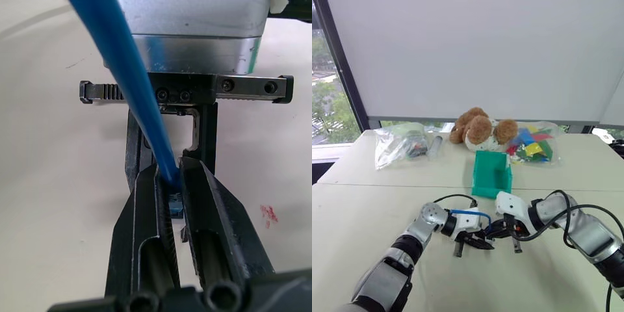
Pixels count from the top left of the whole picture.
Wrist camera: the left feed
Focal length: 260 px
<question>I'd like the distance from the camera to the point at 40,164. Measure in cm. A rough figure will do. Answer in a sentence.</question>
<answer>Seen from the camera, the point at 40,164 lies at a depth of 15 centimetres.</answer>
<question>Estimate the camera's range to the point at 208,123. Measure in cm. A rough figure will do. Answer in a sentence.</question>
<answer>The point at 208,123 sits 12 centimetres from the camera.</answer>
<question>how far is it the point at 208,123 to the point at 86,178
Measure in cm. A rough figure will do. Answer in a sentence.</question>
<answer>From the point at 208,123 to the point at 86,178 it is 8 centimetres.</answer>
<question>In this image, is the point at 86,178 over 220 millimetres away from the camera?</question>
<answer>no</answer>
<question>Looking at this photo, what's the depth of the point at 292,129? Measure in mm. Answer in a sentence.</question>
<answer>The z-distance from the camera to the point at 292,129 is 154 millimetres.</answer>
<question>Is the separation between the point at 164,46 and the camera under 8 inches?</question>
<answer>yes</answer>
